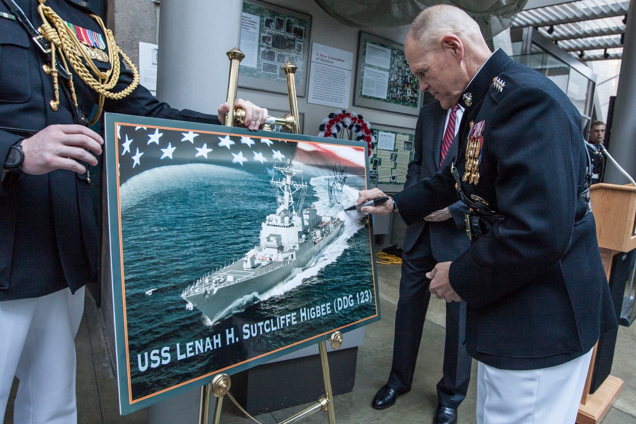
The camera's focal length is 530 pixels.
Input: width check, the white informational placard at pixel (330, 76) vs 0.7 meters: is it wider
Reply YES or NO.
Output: NO
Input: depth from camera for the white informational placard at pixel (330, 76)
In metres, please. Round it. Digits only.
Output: 4.0
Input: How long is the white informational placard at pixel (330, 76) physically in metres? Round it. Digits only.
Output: 0.5
